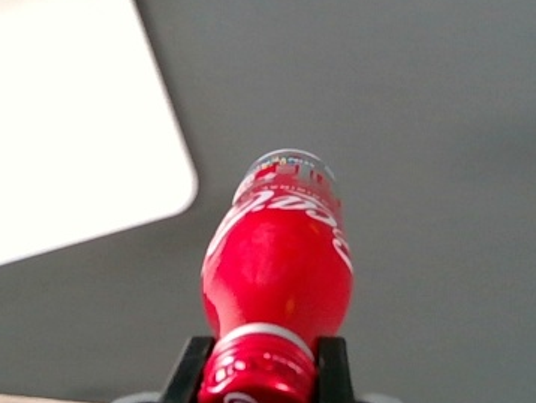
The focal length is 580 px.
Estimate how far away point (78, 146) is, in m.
0.518
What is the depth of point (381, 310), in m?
0.542
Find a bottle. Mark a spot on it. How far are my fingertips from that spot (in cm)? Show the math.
Where the fingertips would meet: at (258, 370), depth ≈ 15.5 cm
Bottle: at (277, 261), depth ≈ 16.1 cm
Forward = object depth - fingertip depth = 16.1 - 15.5 = 0.6 cm
Right of the fingertips ≈ 0.5 cm
Down from the fingertips ≈ -2.8 cm
Distance = √(forward² + right² + down²) = √(0.6² + 0.5² + (-2.8)²) = 2.9 cm
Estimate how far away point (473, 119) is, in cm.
50.7
